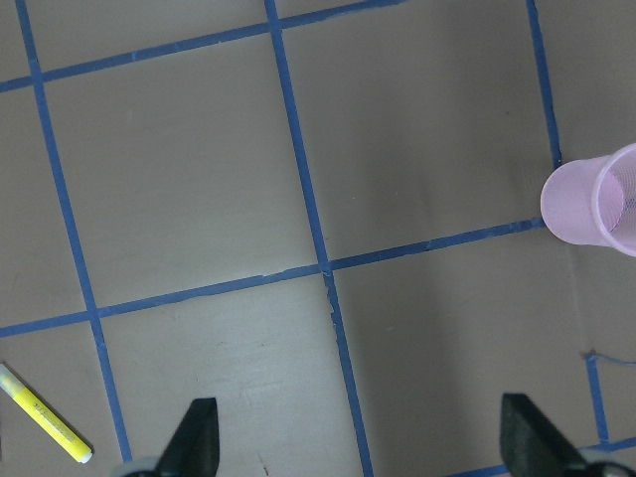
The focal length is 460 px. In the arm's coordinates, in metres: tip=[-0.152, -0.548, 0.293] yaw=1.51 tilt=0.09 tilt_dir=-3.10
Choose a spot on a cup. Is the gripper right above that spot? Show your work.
Cup: pixel (597, 204)
Where the gripper would land: (339, 291)
Error right in the image: about 0.199 m
Error up in the image: about 0.077 m
Image right, in the arm's axes = (cos(yaw), sin(yaw)) = (cos(1.51), sin(1.51)) = (0.061, 0.998)
Image up, in the arm's axes = (-sin(yaw), cos(yaw)) = (-0.998, 0.061)
Move = error right * image right + error up * image up = 0.199 * (0.061, 0.998) + 0.077 * (-0.998, 0.061) = (-0.065, 0.203) m
Target = tip + move = (-0.152, -0.548) + (-0.065, 0.203) = (-0.217, -0.345) m
Length of the move = sqrt((-0.065)^2 + 0.203^2) = 0.213 m
Lined up (within 0.02 m)? 0.213 >= 0.02, so no
